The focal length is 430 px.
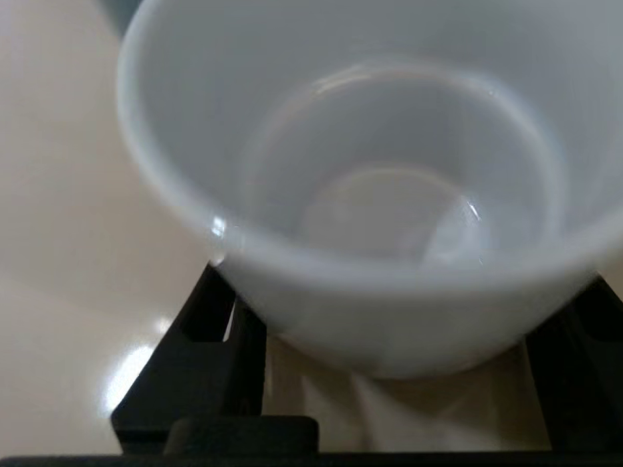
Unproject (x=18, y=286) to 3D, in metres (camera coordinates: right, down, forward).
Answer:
(-0.078, 0.014, 0.123)

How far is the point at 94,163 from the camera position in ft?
0.453

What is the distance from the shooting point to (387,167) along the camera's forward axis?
0.384 ft

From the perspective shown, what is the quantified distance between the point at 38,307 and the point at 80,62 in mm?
90

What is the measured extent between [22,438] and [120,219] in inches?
2.22

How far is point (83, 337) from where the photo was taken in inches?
4.45

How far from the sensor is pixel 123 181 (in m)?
0.134

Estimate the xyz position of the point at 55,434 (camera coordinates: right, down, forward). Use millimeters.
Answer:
(-57, 45, 103)

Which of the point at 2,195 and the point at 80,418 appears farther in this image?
the point at 2,195

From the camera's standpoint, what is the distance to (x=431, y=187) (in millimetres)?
115

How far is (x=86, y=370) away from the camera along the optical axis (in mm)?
109

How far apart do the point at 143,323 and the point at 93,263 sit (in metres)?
0.024

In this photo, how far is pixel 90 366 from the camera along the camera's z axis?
0.109 meters

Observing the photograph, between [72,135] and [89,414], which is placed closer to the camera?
[89,414]

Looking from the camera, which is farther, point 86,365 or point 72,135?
point 72,135

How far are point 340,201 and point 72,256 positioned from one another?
0.074 m

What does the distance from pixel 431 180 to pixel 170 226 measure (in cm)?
7.3

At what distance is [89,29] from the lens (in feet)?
0.552

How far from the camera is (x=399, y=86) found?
0.377 feet

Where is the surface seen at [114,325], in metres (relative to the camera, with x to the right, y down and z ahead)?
(-0.049, 0.023, 0.113)

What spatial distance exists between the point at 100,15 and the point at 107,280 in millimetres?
111
